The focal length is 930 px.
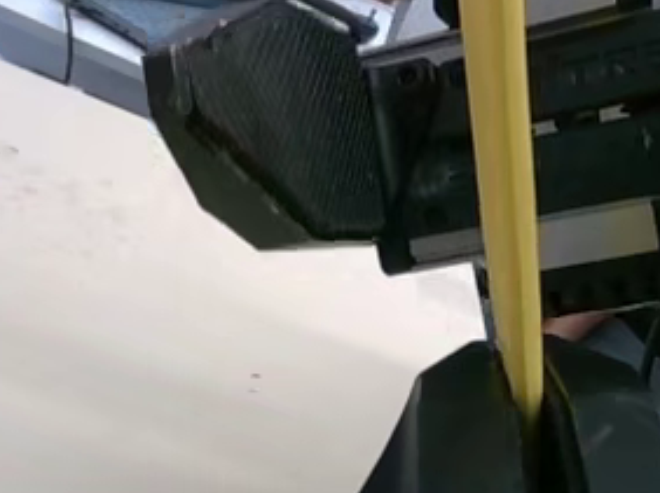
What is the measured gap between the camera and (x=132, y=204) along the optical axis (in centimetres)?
51.6

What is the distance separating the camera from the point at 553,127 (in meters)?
0.14

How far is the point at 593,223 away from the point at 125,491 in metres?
0.21

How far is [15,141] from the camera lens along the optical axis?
1.749 feet

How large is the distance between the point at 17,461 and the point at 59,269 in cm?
13.5

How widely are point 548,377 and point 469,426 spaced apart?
0.038 ft

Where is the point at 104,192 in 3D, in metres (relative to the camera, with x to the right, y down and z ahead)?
(-0.120, -0.028, 0.515)

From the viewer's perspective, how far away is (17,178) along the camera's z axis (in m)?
0.49

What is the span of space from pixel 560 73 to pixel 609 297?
36 mm

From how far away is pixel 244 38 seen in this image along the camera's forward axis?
0.381 feet

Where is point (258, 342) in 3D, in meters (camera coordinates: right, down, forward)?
(-0.032, 0.044, 0.425)

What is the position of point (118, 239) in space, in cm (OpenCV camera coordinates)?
(-10.3, -0.3, 47.1)

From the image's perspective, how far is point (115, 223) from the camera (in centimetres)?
48.7

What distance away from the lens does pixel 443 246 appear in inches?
5.84

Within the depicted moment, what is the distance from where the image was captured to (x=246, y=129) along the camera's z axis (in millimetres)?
116

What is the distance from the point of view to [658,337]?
0.31m

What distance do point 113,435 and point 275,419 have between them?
0.07m
